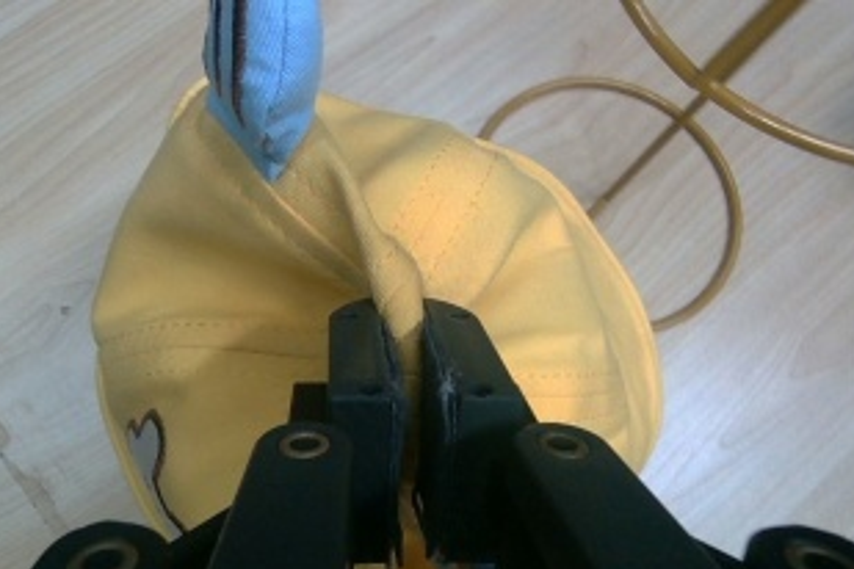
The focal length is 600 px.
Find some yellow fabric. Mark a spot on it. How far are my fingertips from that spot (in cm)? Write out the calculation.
Where the fingertips would meet: at (393, 371), depth ≈ 11.4 cm
Yellow fabric: at (410, 214), depth ≈ 14.0 cm
Forward = object depth - fingertip depth = 14.0 - 11.4 = 2.6 cm
Right of the fingertips ≈ 0.6 cm
Down from the fingertips ≈ -3.5 cm
Straight-line distance = sqrt(forward^2 + right^2 + down^2) = sqrt(2.6^2 + 0.6^2 + (-3.5)^2) = 4.4 cm
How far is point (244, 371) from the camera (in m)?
0.133
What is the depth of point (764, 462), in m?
0.315
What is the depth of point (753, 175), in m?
0.356
